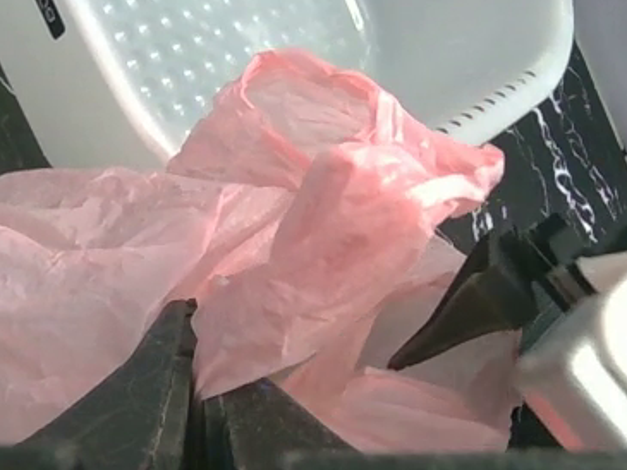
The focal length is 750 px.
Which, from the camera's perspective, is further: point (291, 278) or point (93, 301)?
point (93, 301)

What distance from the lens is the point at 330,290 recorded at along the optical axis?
0.117 m

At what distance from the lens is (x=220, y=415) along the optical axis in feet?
0.292

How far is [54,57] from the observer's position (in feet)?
1.065

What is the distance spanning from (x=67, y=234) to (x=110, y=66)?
0.106m

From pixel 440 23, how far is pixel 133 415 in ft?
1.625

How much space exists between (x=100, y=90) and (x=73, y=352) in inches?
5.53

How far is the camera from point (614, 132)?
2.699 ft

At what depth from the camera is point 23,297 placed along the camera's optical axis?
0.582 ft

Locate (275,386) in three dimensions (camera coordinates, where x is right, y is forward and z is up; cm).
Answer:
(-0.5, 10.0, -2.0)

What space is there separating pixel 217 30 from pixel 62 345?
1.169ft

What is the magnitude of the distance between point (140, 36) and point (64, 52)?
5.32 inches

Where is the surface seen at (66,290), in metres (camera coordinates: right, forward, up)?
(-0.060, 0.172, -0.013)

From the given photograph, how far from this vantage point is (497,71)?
0.475 meters

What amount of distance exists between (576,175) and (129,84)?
0.580 m

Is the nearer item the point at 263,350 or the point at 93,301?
the point at 263,350

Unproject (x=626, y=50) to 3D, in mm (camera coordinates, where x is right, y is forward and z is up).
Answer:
(324, 828, 194)

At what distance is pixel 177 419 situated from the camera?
90mm

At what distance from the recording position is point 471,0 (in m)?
0.520

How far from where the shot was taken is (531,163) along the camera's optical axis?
0.710 metres
